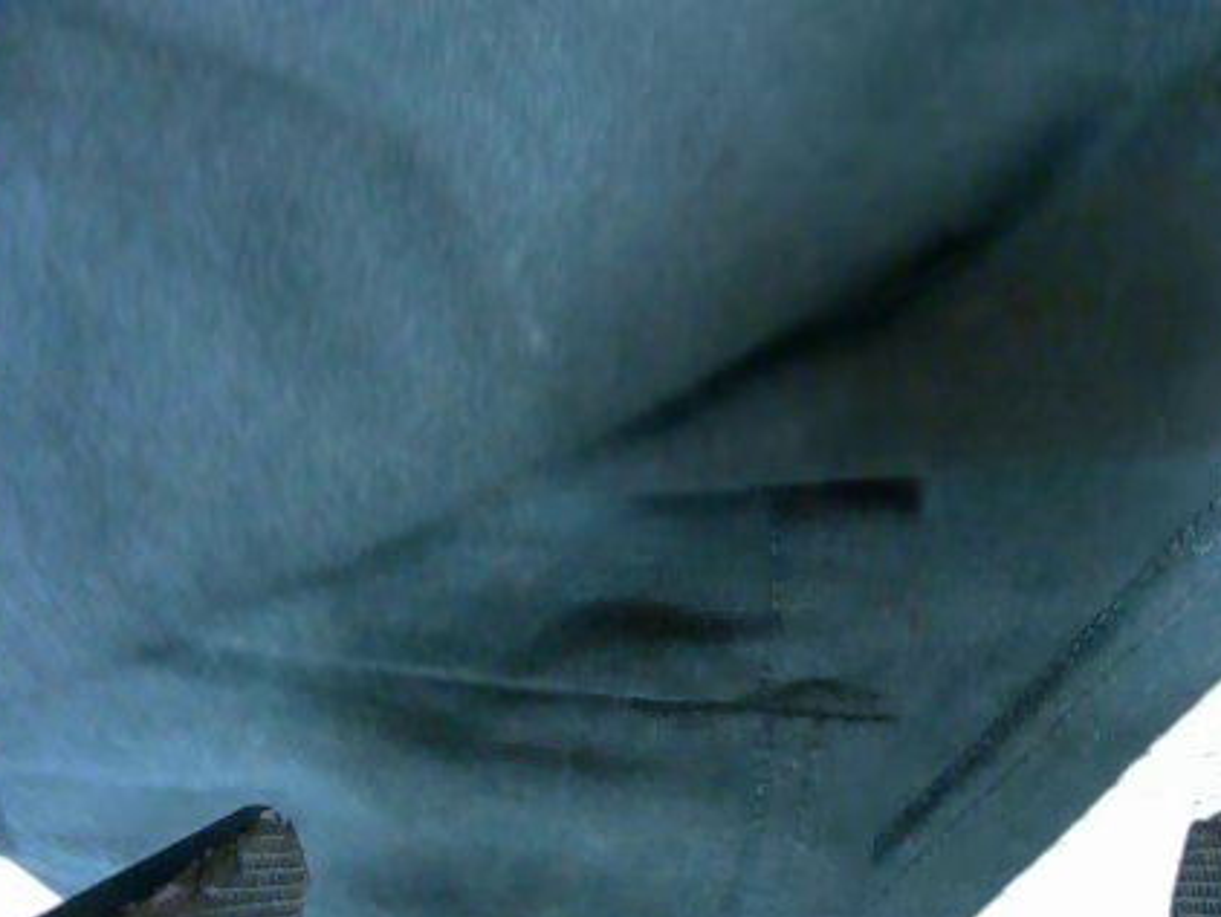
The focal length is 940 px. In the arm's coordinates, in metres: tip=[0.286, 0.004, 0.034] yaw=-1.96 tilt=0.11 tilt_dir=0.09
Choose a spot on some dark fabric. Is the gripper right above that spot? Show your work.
Dark fabric: at (603, 438)
Spot straight below the gripper: (755, 660)
Error right in the picture ≈ -0.020 m
Error up in the picture ≈ 0.034 m
Picture right, in the arm's axes = (cos(yaw), sin(yaw)) = (cos(-1.96), sin(-1.96)) = (-0.379, -0.925)
Picture up, in the arm's axes = (-sin(yaw), cos(yaw)) = (0.925, -0.379)
Move = error right * picture right + error up * picture up = -0.020 * (-0.379, -0.925) + 0.034 * (0.925, -0.379) = (0.039, 0.006) m
Goal = tip + move = (0.286, 0.004) + (0.039, 0.006) = (0.325, 0.010) m
Length of the move = sqrt(0.039^2 + 0.006^2) = 0.039 m
Lined up (within 0.02 m)? 0.039 >= 0.02, so no
